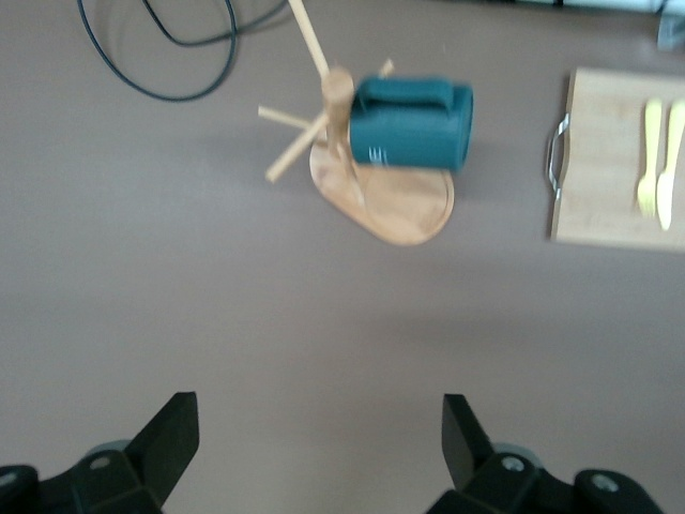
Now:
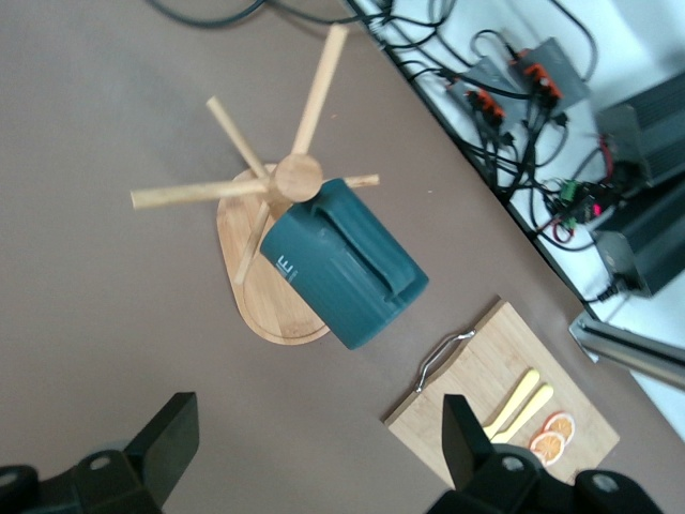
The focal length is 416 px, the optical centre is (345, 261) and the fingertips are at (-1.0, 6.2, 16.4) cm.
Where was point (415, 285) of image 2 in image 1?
[460, 90]
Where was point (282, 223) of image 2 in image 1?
[353, 131]
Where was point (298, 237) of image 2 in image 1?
[368, 130]
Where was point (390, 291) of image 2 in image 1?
[445, 110]
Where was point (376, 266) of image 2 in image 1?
[423, 101]
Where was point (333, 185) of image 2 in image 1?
[364, 80]
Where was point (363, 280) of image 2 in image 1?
[425, 120]
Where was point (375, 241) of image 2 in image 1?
[411, 89]
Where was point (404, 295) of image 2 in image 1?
[456, 105]
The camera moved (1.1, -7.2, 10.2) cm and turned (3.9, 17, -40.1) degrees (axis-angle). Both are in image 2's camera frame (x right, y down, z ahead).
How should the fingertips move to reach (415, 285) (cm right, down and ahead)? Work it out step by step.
Same point in image 1: (460, 90)
Lens distortion: small
Without the rotation = (460, 90) rotated by (-3.9, -17, 40.1) degrees = (408, 195)
Parallax in y = 195 - 285 = -90 px
Pixels from centre = 195 - 261 = -66 px
Depth = (focal length * move down - pixels from centre * move ahead) / parallax = (416 * (-7.2) - (-66) * 10.2) / (-90) = (-2995.2 - (-673.2)) / (-90) = -2322 / (-90) = 25.8 cm
Right of the camera = (x - centre x) * depth / focal length = (415 - 345) * 25.8 / 416 = 4.3 cm
Down from the camera = (y - centre y) * depth / focal length = (285 - 261) * 25.8 / 416 = 1.5 cm
From the fingertips = (right, down, depth) - fingertips = (4.3, 1.5, 25.8) - (-1.0, 6.2, 16.4) = (5.3, -4.7, 9.4) cm
Between the fingers? no
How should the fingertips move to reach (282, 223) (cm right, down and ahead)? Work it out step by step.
Same point in image 1: (353, 131)
Lens distortion: small
Without the rotation = (353, 131) rotated by (-3.9, -17, 40.1) degrees = (311, 152)
Parallax in y = 152 - 223 = -71 px
Pixels from centre = 152 - 261 = -109 px
Depth = (focal length * move down - pixels from centre * move ahead) / parallax = (416 * (-7.2) - (-109) * 10.2) / (-71) = (-2995.2 - (-1111.8)) / (-71) = -1883.4 / (-71) = 26.5 cm
Right of the camera = (x - centre x) * depth / focal length = (282 - 345) * 26.5 / 416 = -4.0 cm
Down from the camera = (y - centre y) * depth / focal length = (223 - 261) * 26.5 / 416 = -2.4 cm
From the fingertips = (right, down, depth) - fingertips = (-4.0, -2.4, 26.5) - (-1.0, 6.2, 16.4) = (-3.0, -8.6, 10.1) cm
Between the fingers? no
